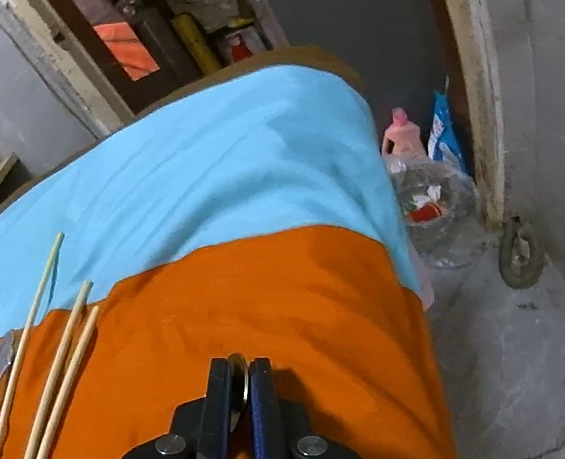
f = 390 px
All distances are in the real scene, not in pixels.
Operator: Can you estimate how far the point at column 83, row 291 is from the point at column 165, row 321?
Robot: 0.070 meters
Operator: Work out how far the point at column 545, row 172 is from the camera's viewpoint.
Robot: 0.736 meters
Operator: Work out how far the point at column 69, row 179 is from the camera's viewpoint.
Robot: 0.273 meters
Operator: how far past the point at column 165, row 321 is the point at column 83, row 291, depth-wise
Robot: 0.034 meters
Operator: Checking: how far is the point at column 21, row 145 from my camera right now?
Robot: 0.657 meters
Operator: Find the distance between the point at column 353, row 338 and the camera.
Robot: 0.133 meters
